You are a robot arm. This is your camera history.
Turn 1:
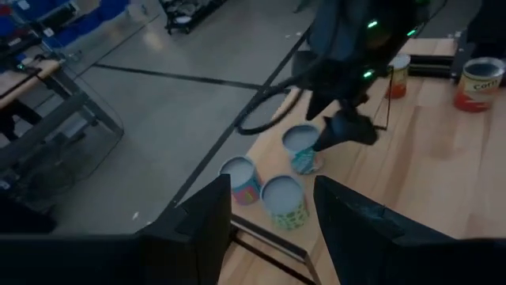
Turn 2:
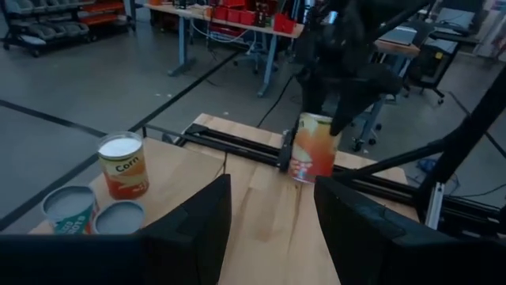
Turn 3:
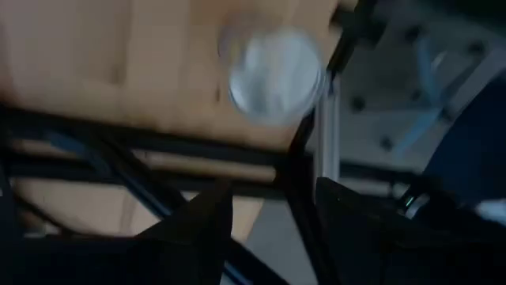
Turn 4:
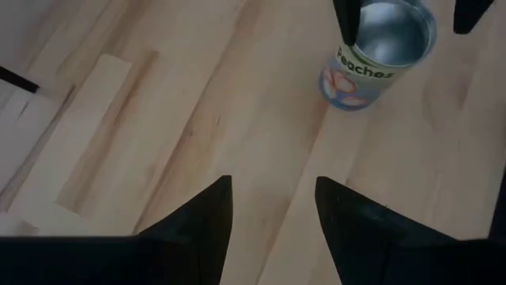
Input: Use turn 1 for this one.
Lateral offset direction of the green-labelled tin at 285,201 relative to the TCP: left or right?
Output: Right.
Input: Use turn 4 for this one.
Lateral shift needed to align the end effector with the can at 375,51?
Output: Right by 8.5 cm.
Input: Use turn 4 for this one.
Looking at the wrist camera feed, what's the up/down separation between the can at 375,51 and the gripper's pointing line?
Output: Up by 5.6 cm.
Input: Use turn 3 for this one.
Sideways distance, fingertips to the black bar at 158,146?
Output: Left by 12.3 cm.
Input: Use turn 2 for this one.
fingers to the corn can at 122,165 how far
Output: Roughly 35.7 cm.
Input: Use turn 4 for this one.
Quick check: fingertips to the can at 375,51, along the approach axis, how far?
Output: Roughly 11.8 cm.
